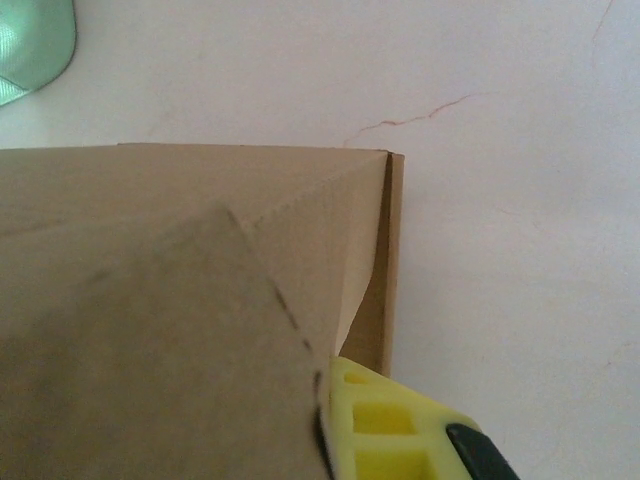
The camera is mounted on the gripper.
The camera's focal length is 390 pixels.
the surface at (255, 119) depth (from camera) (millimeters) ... 244
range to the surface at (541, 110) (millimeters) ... 206
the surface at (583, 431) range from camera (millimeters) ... 184
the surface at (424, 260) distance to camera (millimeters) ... 211
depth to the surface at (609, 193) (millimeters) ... 194
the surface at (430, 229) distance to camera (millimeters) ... 212
